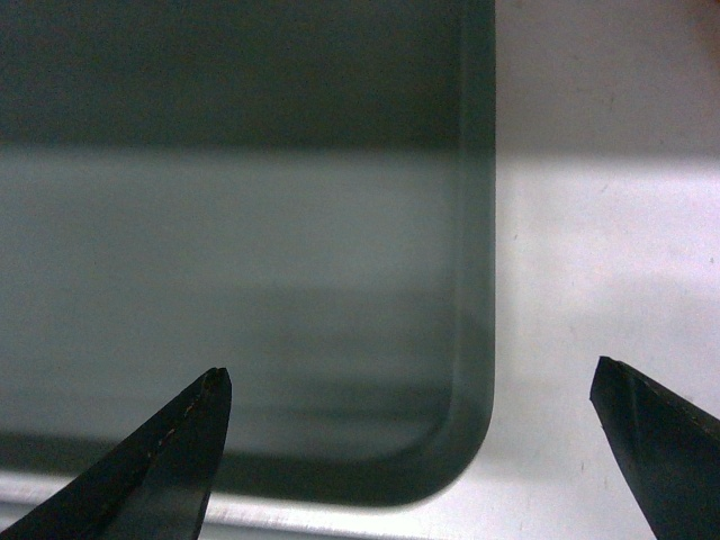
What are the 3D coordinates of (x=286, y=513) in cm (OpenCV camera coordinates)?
(-2.5, 7.1, 13.5)

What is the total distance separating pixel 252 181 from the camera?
0.543 ft

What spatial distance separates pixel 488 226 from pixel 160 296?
11.5cm

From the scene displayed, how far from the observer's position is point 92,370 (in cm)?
15.5

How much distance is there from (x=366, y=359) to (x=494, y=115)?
9.9 centimetres

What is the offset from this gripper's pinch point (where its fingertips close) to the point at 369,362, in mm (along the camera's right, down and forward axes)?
(-9, 4, 43)

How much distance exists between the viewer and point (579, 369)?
0.140m

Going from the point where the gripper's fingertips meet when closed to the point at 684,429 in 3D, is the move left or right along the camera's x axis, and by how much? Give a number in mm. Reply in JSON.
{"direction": "right", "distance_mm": 46}

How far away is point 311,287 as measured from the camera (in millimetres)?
152

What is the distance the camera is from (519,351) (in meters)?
0.143

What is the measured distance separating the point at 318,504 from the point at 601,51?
0.189 m

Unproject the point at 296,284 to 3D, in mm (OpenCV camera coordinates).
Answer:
(-25, 2, 153)

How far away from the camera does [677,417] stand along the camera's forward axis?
8.1cm

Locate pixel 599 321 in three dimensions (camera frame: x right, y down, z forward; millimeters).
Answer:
(73, 14, 144)

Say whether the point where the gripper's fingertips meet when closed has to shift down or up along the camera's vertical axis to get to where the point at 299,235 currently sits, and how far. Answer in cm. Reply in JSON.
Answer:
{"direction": "up", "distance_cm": 3.8}

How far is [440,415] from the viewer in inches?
5.44

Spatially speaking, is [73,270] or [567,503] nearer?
[567,503]

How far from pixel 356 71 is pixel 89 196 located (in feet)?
0.370

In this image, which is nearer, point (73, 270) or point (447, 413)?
point (447, 413)

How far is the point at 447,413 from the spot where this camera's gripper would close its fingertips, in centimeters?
4.4

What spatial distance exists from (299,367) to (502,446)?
0.220ft

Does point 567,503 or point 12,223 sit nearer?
point 567,503

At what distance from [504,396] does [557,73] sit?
0.121 m

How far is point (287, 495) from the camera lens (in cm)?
13.6

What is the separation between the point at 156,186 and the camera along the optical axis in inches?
6.65
